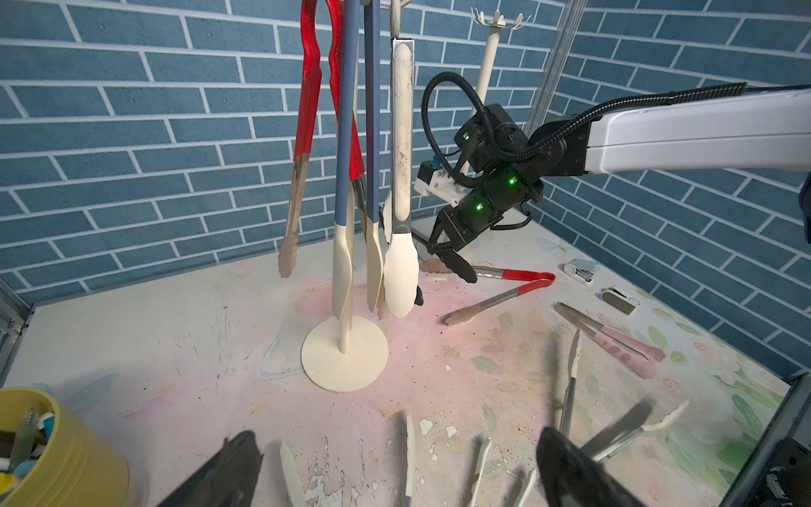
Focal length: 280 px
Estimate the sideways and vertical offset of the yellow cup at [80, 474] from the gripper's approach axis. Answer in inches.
10.1 left / 6.0 down
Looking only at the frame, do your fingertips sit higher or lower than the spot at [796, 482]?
higher
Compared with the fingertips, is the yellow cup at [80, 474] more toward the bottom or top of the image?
bottom
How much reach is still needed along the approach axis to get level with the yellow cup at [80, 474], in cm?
7.3
